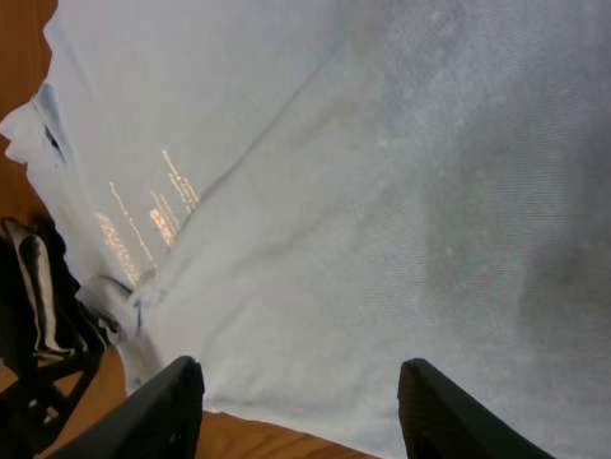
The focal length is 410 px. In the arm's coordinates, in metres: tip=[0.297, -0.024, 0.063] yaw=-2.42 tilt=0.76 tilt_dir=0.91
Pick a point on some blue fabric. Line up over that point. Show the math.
Blue fabric: at (430, 190)
Going straight down, the gripper lands at: (448, 245)
Gap right in the image ≈ -0.010 m
Gap up in the image ≈ 0.018 m
Image right, in the arm's axes = (cos(yaw), sin(yaw)) = (cos(-2.42), sin(-2.42)) = (-0.751, -0.661)
Image up, in the arm's axes = (-sin(yaw), cos(yaw)) = (0.661, -0.751)
Move = gap right × image right + gap up × image up = -0.010 × (-0.751, -0.661) + 0.018 × (0.661, -0.751) = (0.019, -0.007) m
Target = tip + move = (0.297, -0.024) + (0.019, -0.007) = (0.316, -0.031) m
Length of the move = √(0.019² + (-0.007)²) = 0.02025 m
Lined up before moving (within 0.02 m)? 0.02025 ≥ 0.02, so no
